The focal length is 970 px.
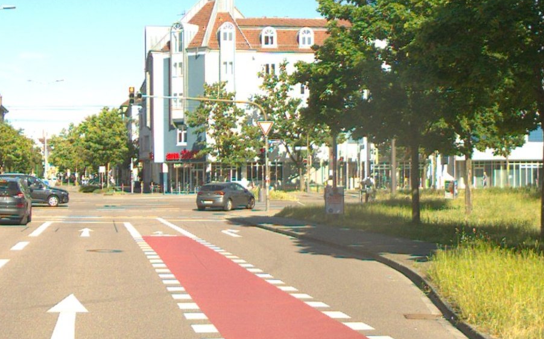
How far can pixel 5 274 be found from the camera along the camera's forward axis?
16.7 meters

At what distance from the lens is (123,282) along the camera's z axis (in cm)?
1567

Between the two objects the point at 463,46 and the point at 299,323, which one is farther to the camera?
the point at 463,46

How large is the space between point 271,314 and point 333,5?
19.2 m

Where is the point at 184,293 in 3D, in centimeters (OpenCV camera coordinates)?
(-128, 175, 1432)

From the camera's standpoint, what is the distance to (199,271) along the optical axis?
17596 millimetres

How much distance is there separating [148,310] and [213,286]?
9.85 ft

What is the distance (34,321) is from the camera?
11074mm

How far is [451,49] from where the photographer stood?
19.9m

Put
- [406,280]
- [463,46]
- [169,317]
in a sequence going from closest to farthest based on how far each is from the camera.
[169,317], [406,280], [463,46]

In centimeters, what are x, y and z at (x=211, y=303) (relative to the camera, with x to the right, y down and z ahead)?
(-80, 172, 1297)

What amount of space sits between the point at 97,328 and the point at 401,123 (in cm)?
2210

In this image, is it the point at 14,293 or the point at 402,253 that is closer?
the point at 14,293

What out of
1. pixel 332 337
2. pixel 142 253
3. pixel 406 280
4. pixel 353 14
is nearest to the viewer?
pixel 332 337

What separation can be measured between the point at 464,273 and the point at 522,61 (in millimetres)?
8134

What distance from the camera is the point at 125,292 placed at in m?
14.3

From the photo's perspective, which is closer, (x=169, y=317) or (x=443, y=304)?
(x=169, y=317)

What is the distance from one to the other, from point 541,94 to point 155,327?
13627 mm

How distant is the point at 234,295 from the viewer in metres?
14.0

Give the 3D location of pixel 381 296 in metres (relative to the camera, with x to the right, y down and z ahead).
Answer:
(1.58, 1.76, 14.16)

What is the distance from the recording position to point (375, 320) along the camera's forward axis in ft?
38.4

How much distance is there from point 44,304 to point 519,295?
6.04 meters

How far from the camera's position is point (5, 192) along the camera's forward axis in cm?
3401
